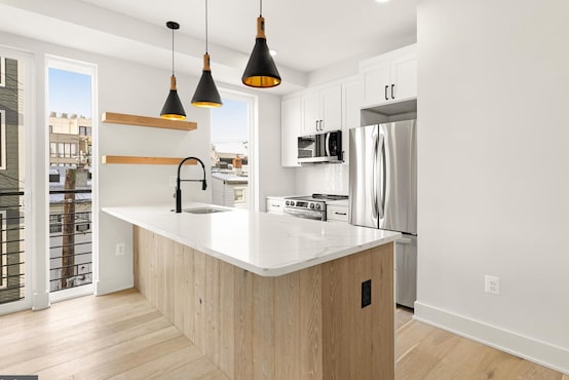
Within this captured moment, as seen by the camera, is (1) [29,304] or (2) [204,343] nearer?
(2) [204,343]

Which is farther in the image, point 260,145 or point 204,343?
point 260,145

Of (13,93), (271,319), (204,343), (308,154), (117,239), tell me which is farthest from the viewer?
(308,154)

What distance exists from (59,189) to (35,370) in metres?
1.70

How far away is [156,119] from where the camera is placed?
134 inches

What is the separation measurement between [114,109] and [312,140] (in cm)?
230

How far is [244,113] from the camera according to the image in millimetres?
4527

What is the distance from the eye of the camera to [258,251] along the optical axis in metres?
1.32

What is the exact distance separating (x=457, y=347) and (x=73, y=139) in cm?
382

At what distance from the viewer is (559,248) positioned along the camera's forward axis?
6.26ft

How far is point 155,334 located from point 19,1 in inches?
104

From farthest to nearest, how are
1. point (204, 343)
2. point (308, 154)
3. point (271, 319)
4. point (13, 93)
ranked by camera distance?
point (308, 154) > point (13, 93) > point (204, 343) > point (271, 319)

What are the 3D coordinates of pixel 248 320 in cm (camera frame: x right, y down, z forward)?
(-19, 70, 173)

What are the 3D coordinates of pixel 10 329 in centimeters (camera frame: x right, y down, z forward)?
(-215, 109, 260)

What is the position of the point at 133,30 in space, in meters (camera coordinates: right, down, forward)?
(-1.36, -1.44, 2.84)

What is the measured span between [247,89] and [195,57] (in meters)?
1.14

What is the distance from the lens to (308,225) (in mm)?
1954

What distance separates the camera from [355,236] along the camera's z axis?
1.60 metres

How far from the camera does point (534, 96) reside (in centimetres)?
196

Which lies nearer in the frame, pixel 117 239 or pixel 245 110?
pixel 117 239

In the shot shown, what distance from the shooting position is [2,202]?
2.87 metres

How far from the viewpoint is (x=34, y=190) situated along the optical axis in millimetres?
2931

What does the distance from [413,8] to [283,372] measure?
2.90m
